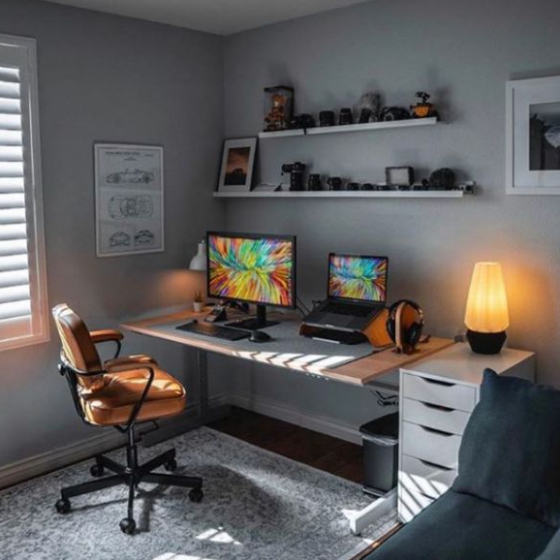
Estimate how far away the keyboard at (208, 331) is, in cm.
381.2
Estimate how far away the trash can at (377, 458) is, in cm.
345.5
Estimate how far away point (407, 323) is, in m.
3.297
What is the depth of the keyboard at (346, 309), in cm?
373.2
